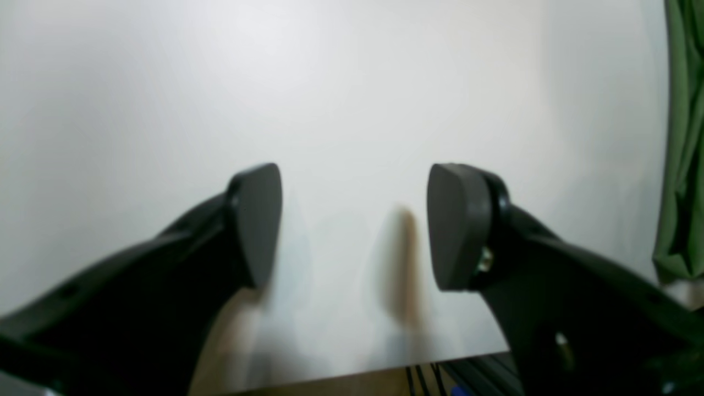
[request] When you look at this picture and think about how far things are from the camera, which would you say is nearer, point [331, 95] or point [525, 143]?
[reply] point [331, 95]
[request] From the camera, how far is point [417, 175]?
[reply] 14.9 centimetres
[request] From the camera's point of view, is point [573, 77] or point [29, 276] farther away?
[reply] point [573, 77]
[request] Tell me the distance from the viewpoint to point [469, 317].
[reply] 16.5 centimetres
[request] Compute the depth of point [562, 191] in camera coordinates.
[reply] 17.6 centimetres
[request] Can you measure point [29, 276] to point [331, 95]?
[reply] 13.3 centimetres
